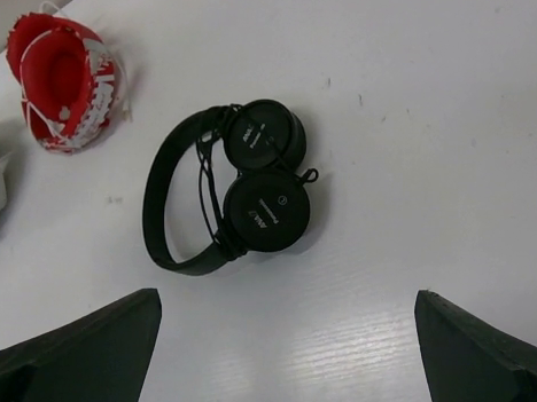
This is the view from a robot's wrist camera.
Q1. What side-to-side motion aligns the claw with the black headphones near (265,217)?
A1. Left by 2.4 centimetres

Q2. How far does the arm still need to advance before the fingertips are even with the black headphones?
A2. 15.8 centimetres

